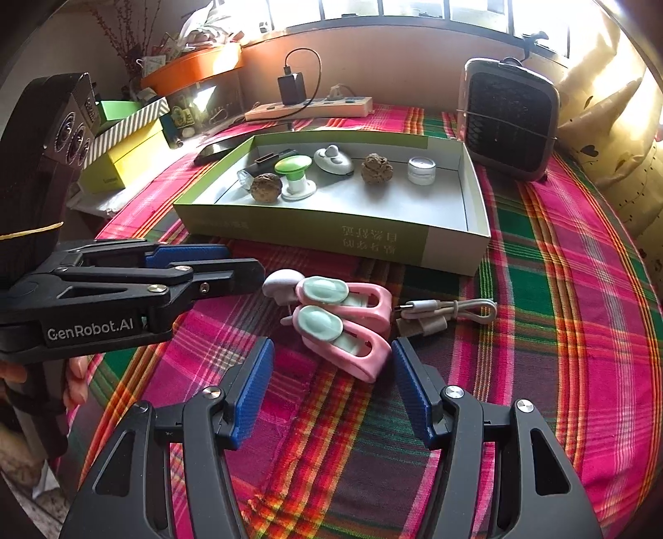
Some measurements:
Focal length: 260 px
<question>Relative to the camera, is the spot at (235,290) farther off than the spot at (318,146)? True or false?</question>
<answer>false</answer>
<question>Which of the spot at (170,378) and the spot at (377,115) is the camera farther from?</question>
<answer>The spot at (377,115) is further.</answer>
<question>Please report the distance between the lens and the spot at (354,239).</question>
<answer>15.5 centimeters.</answer>
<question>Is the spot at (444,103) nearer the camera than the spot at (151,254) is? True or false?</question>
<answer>false</answer>
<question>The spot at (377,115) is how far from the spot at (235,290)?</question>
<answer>My estimate is 42.3 centimeters.</answer>
